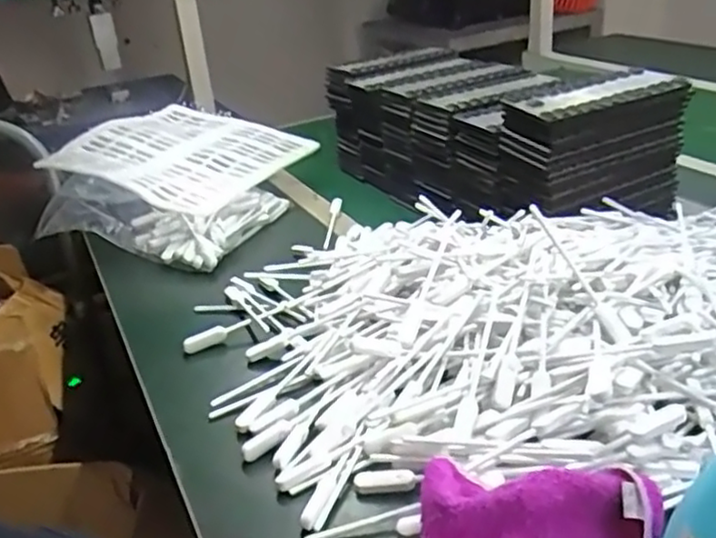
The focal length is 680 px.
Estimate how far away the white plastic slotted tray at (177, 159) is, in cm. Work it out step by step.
Opposite edges: (34, 164), (318, 143)
Real span ≈ 43.2 cm
Span in the image = √((318 − 34)² + (164 − 143)²) = 285 px
Distance from the camera = focal length × real span ÷ span in the image = 680 × 43.2 ÷ 285 = 103.1 cm
